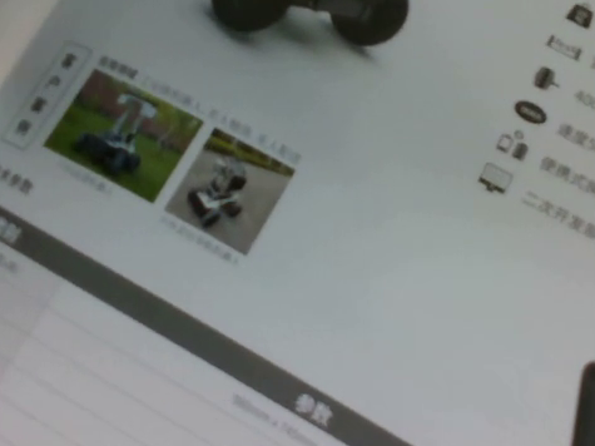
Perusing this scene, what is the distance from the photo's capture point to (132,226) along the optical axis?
8.10 inches

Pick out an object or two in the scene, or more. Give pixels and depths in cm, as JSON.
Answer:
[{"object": "grey-headed table", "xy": [184, 326], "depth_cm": 19.7}]

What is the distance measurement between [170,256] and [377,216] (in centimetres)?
5.6

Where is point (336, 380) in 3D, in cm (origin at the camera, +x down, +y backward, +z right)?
(3.9, -19.1, 1.0)

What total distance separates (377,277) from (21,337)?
0.093 meters

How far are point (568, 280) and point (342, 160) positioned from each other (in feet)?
0.218

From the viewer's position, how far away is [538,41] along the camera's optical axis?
0.212 metres

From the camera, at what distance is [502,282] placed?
193mm

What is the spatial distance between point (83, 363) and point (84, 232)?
0.035m

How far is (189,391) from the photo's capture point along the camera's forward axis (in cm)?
19.2

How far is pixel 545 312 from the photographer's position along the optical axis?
191 millimetres

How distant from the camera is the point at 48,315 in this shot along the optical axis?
20.1 cm

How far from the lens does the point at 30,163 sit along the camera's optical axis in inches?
8.41

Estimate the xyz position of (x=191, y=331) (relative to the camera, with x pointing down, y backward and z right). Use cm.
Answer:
(2.8, -19.7, -2.7)

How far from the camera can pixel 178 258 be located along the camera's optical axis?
202 mm
